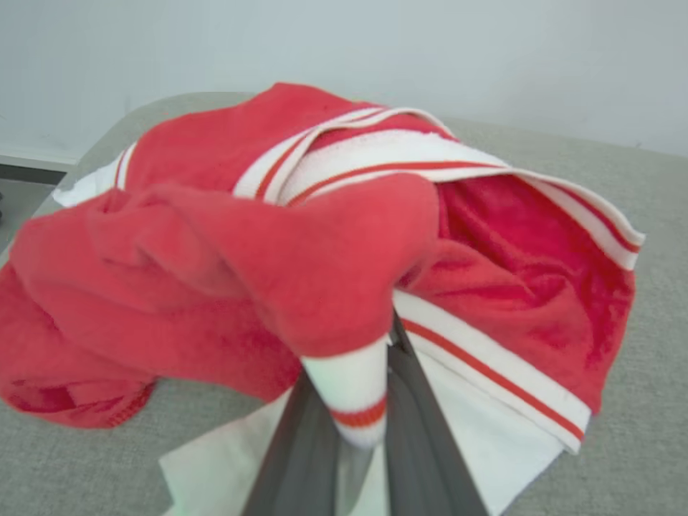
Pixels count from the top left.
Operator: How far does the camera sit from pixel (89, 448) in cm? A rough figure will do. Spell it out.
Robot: Twelve centimetres
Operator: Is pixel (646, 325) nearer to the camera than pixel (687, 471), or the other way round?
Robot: Pixel (687, 471)
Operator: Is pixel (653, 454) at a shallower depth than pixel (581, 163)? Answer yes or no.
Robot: Yes
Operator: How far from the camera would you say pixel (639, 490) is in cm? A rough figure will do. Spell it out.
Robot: Eleven centimetres
